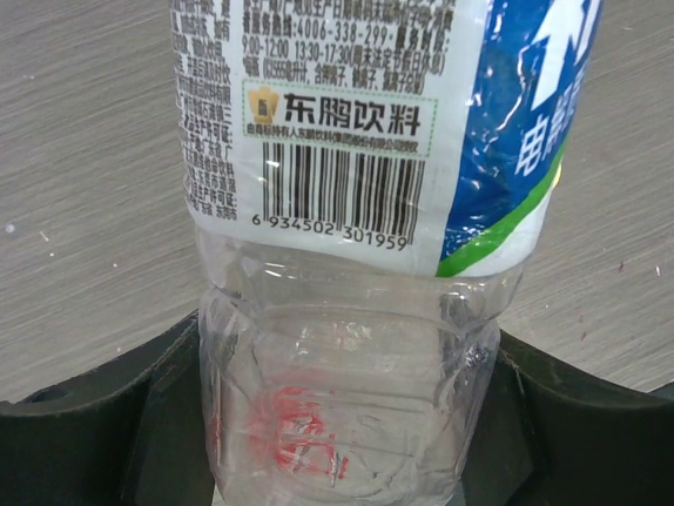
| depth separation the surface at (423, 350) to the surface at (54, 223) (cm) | 32.9 |
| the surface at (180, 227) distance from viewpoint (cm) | 40.9 |
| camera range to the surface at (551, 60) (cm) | 5.5 |
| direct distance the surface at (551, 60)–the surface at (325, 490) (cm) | 8.7 |
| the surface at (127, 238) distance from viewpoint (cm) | 40.7 |
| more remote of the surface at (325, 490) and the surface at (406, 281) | surface at (325, 490) |
